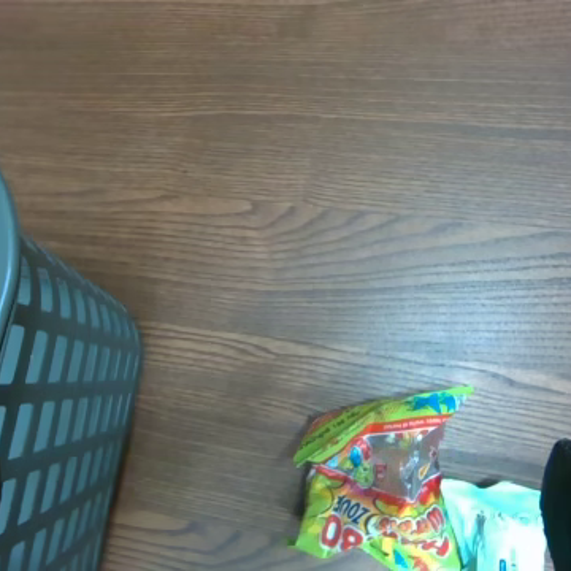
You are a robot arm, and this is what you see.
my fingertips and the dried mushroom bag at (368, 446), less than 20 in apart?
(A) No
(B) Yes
(B) Yes

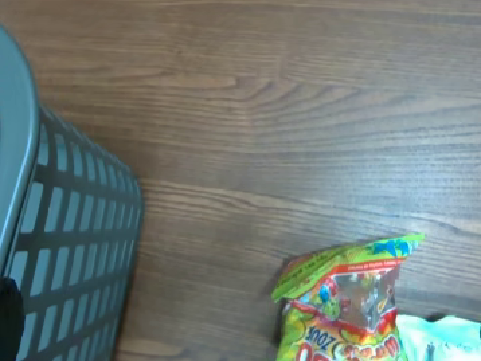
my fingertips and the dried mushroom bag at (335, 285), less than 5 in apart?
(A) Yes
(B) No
(B) No

